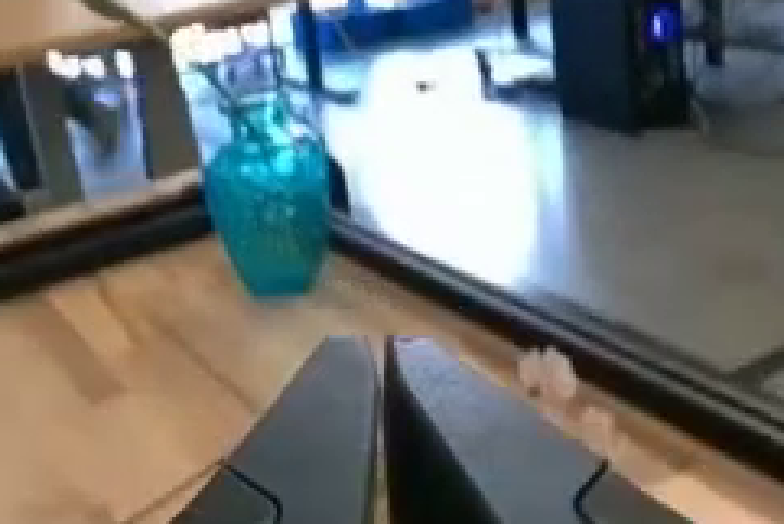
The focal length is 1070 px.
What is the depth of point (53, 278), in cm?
77.7
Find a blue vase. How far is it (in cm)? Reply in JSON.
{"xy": [271, 167], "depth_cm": 64.9}
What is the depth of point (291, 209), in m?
0.65
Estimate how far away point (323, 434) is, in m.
0.08
